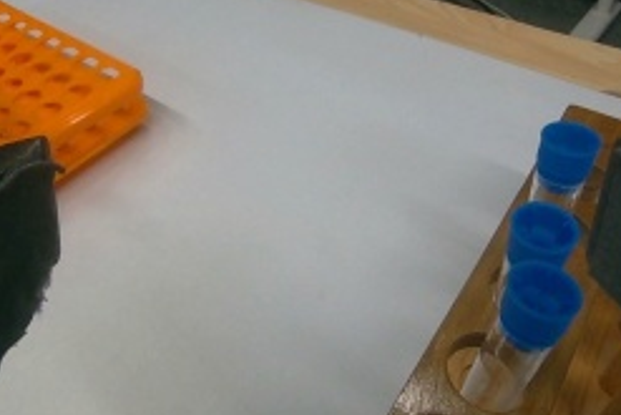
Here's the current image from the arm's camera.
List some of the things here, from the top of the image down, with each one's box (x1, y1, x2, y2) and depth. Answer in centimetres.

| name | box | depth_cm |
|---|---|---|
| blue-capped test tube | [528, 121, 601, 209] | 16.1 |
| blue-capped test tube | [493, 201, 581, 302] | 14.3 |
| blue-capped test tube | [460, 262, 583, 412] | 12.6 |

